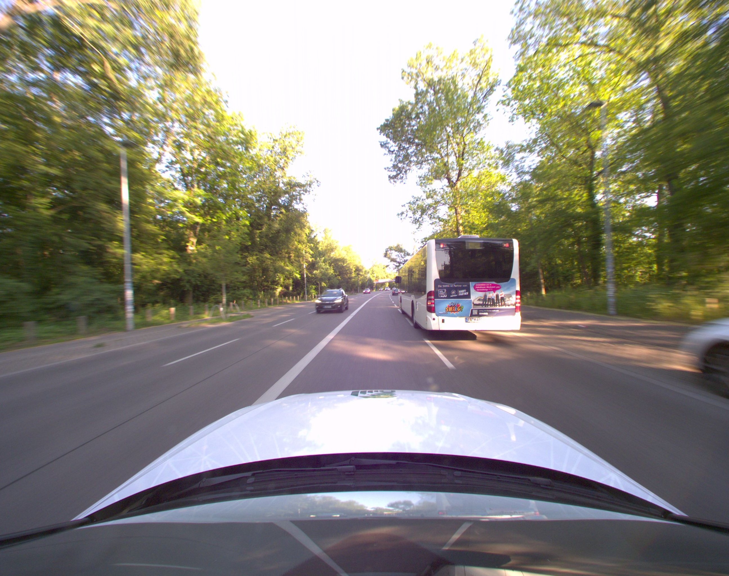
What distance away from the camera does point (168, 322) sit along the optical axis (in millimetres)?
15843

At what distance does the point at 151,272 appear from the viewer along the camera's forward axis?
18.7 meters

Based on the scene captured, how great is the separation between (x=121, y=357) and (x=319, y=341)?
505 cm

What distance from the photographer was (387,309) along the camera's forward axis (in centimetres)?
2066

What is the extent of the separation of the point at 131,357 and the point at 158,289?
18.9 metres

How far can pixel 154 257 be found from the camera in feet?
62.6

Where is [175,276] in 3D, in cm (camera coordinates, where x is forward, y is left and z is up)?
(2107, 1499, 77)

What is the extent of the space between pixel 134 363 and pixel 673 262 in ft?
52.7

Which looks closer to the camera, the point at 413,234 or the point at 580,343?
the point at 580,343

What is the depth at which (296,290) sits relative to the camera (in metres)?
50.1

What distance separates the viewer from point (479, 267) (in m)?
6.59

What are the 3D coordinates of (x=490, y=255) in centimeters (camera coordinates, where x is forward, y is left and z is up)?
(663, -293, 75)

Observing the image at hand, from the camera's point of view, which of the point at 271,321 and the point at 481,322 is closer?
the point at 481,322

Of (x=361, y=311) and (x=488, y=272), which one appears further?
(x=361, y=311)

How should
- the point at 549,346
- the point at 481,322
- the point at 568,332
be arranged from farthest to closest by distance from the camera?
the point at 568,332 > the point at 549,346 > the point at 481,322

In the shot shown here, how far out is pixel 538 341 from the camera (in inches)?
304

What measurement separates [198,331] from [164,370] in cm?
690

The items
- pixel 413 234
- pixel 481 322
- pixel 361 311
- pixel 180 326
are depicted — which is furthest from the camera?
pixel 413 234

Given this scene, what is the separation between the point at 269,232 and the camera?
108ft

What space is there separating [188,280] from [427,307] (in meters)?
21.1

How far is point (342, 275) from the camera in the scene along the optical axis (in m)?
67.9

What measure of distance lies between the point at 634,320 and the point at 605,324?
1.34m

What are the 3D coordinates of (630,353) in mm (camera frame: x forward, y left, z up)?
(6073, -5817, -1476)
